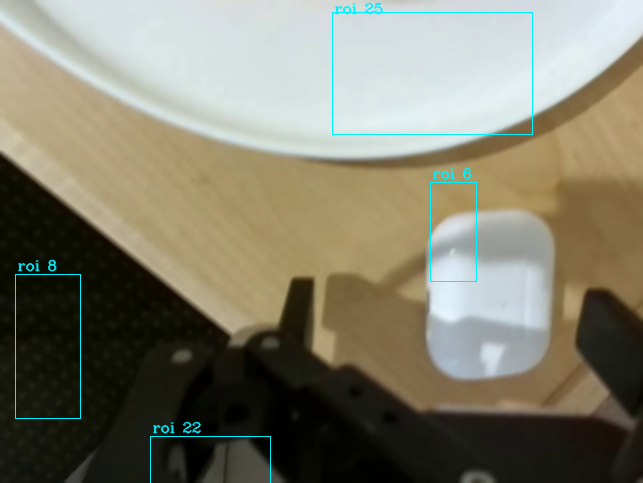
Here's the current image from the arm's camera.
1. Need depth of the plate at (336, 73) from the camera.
153 mm
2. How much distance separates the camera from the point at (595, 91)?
171 mm
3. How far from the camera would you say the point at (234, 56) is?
148 mm
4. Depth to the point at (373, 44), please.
152 mm
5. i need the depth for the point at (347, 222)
174 mm
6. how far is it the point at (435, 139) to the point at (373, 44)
35 mm
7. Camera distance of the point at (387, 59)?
154 mm
